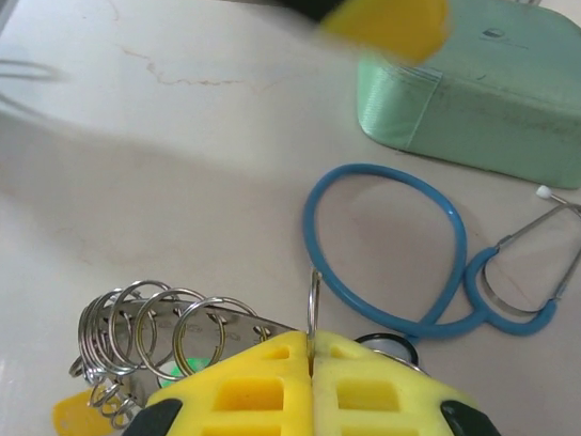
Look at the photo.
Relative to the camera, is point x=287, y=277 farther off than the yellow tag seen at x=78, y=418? yep
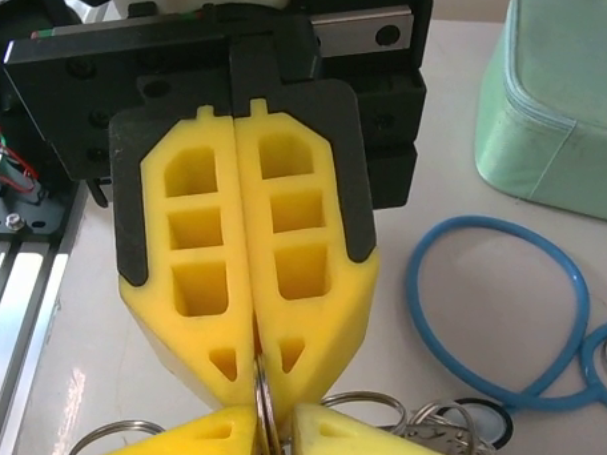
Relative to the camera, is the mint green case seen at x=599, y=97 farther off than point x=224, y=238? yep
